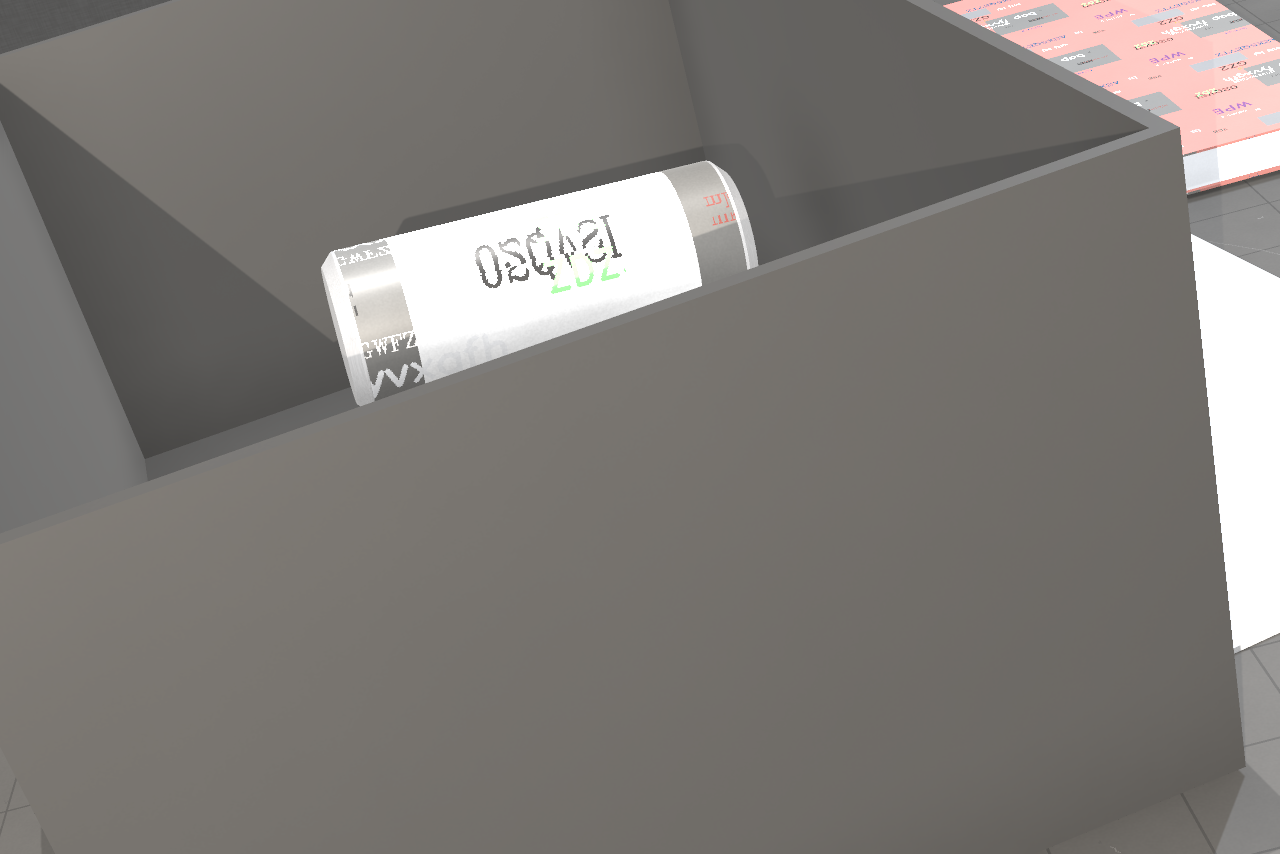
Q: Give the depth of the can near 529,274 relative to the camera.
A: 58.5 cm
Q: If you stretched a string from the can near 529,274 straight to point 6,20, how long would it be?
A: 381.0 cm
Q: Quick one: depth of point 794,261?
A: 36.9 cm
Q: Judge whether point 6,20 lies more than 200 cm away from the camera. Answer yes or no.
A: yes
